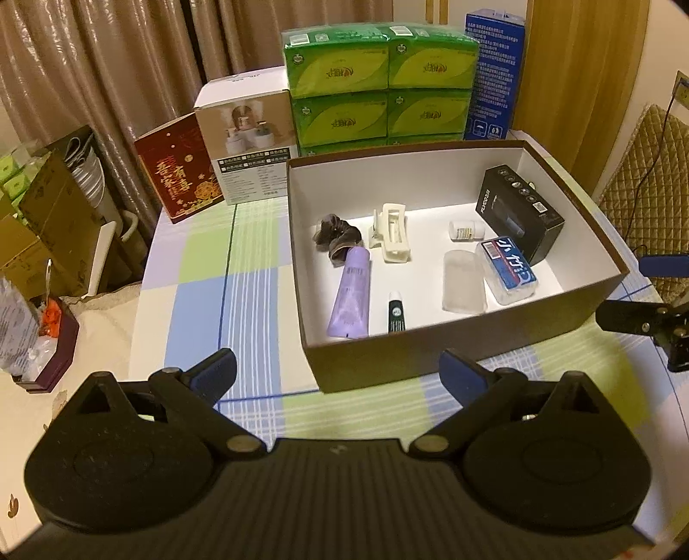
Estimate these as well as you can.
Q1. How far is the spot at pixel x=124, y=275 from me, looking through this camera? In inches, please.
A1. 44.4 inches

Q2. Determine the distance from the spot at pixel x=124, y=275 to the spot at pixel x=314, y=353. In inches, please.
A2. 49.8 inches

Q3. Estimate, in the real 3D scene, the distance from the spot at pixel x=79, y=286 to the spot at pixel x=240, y=34. In inches, please.
A3. 47.1 inches

Q4. Guess how far the spot at pixel x=557, y=326 is from the lens. In inches, please.
A4. 11.2 inches

Q5. Is the spot at pixel x=240, y=34 out past 30 inches from the camera? (yes/no)
A5. yes

Q6. Check if the spot at pixel x=314, y=353 is closer to camera than the spot at pixel x=79, y=286. (yes/no)
A6. yes

